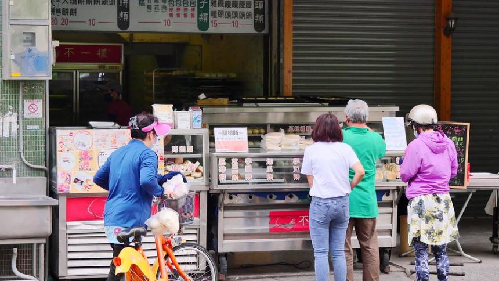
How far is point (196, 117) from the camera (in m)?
13.545
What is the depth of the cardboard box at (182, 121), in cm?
1349.8
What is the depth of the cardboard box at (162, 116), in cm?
1342.4
